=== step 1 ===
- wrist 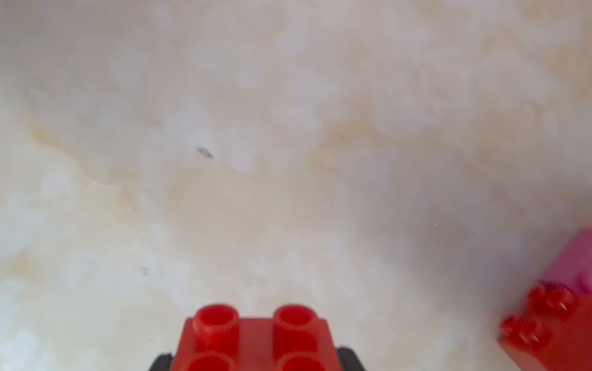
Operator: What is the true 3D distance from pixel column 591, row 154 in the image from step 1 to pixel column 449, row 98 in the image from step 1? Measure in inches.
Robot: 2.7 inches
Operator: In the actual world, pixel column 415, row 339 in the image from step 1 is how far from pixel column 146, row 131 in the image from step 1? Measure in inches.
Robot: 6.1 inches
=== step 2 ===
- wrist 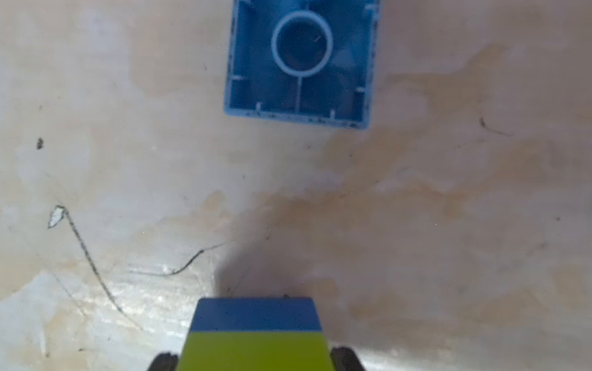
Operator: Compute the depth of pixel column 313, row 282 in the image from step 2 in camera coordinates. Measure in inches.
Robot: 5.0 inches
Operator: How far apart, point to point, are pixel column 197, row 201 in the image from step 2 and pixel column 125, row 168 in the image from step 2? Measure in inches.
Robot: 0.9 inches
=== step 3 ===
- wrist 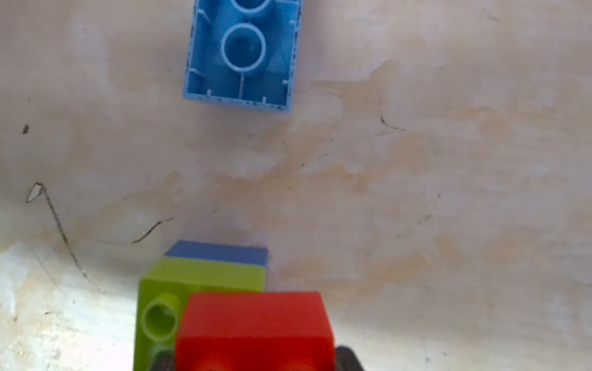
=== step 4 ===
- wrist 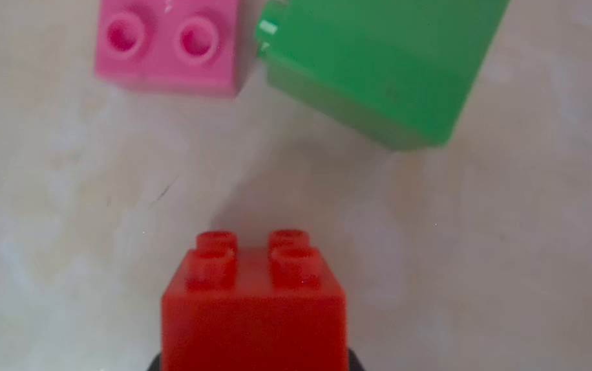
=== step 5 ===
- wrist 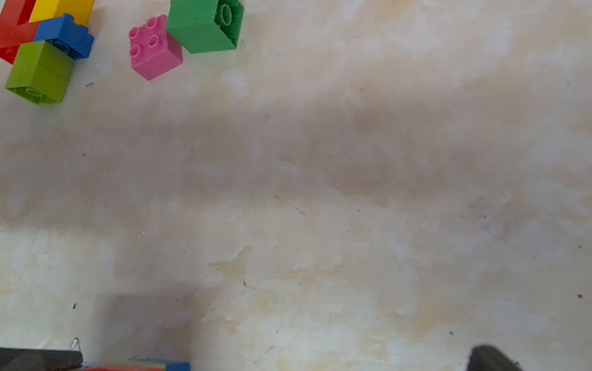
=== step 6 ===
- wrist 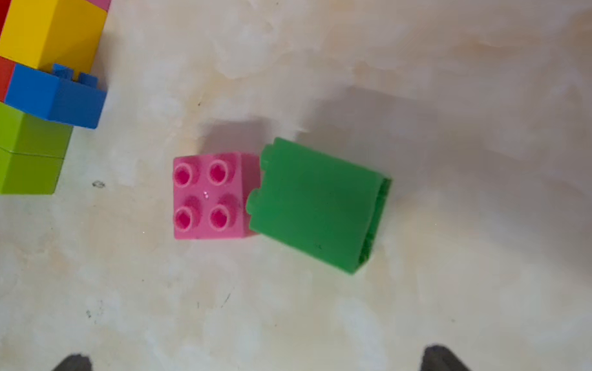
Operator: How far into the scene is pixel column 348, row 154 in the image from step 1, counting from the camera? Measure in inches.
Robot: 8.5 inches
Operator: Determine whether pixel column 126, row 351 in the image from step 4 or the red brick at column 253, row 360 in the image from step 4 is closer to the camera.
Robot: the red brick at column 253, row 360 in the image from step 4
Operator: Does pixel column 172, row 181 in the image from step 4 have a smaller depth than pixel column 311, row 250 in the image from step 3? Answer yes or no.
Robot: yes
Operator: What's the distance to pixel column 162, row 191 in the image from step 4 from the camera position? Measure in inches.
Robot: 4.4 inches
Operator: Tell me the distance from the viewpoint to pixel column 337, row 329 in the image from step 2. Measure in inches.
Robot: 5.1 inches
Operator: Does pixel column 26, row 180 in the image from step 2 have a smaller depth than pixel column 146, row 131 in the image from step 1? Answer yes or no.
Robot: yes
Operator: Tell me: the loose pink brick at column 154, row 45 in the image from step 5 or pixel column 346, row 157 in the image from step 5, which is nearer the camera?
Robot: pixel column 346, row 157 in the image from step 5
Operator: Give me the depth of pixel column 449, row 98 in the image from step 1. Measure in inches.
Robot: 8.7 inches
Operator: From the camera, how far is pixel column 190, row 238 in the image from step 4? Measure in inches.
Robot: 4.5 inches
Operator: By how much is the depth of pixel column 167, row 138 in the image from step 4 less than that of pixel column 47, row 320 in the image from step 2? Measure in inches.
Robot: 0.9 inches
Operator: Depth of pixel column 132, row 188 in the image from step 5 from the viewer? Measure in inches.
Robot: 11.4 inches
